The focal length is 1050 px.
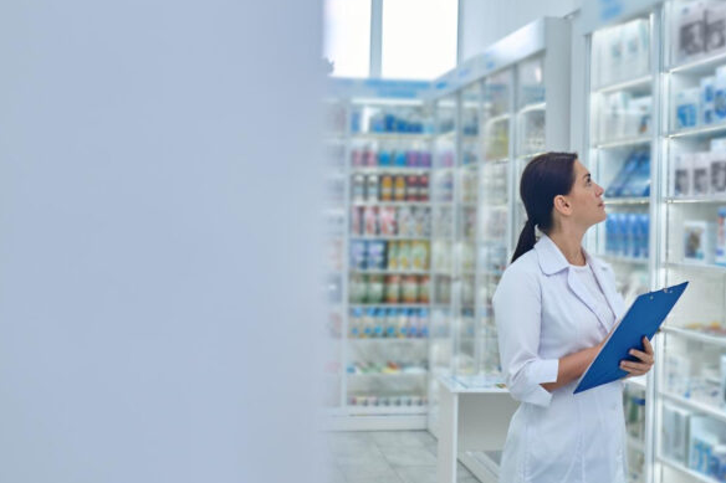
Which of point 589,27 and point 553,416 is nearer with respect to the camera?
point 553,416

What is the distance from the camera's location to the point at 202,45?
28.9 inches

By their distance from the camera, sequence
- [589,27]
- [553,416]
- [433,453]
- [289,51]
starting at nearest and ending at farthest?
[289,51], [553,416], [589,27], [433,453]

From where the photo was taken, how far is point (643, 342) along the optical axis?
273 cm

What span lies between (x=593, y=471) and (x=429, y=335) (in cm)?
693

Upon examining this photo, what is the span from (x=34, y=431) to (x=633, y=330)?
2.11 m

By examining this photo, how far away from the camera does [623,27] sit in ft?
17.4

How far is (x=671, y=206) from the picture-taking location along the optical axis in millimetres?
4716

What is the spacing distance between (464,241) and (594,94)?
3301mm

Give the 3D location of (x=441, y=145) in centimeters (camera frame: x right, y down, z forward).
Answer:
(73, -89, 967)

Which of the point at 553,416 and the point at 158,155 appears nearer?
the point at 158,155

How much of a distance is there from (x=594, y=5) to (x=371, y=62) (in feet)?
16.2

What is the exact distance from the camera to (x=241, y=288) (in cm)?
73

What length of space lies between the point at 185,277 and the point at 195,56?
0.15 metres

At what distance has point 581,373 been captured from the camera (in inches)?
107

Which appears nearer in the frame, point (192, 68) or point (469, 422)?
point (192, 68)

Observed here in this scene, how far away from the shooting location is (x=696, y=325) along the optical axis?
4.54 meters

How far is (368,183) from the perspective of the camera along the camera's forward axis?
31.8 ft

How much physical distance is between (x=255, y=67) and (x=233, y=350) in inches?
7.7

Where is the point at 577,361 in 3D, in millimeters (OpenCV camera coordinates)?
(561, 316, 2723)

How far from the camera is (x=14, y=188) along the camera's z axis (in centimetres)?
74

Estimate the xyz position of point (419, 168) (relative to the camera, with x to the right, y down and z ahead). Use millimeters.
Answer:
(529, -685, 9750)

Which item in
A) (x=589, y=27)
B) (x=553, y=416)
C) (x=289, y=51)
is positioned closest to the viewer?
(x=289, y=51)
